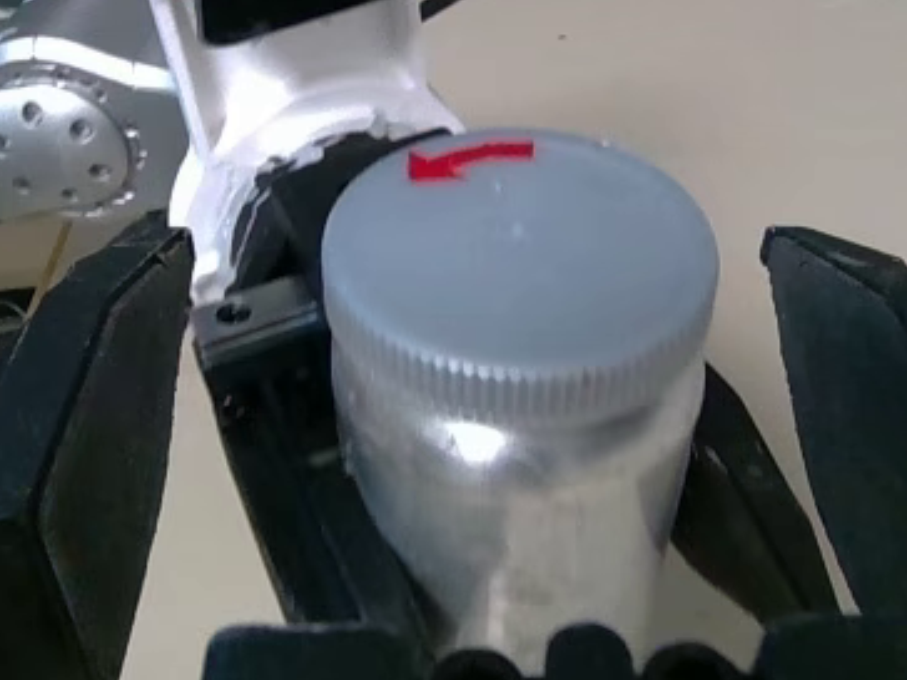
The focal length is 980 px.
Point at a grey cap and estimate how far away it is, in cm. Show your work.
Location: (519, 280)
Edge pixels: (325, 277), (716, 277)
Size in the image = 716 − 325 = 391 px
Physical size ≈ 5.0 cm
Distance = focal length × physical size / size in the image = 980 × 5.0 / 391 = 12.5 cm
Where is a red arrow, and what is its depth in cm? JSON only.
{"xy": [429, 170], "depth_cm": 14.5}
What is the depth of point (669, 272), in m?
0.123
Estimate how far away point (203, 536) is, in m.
0.305
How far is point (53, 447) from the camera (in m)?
0.085
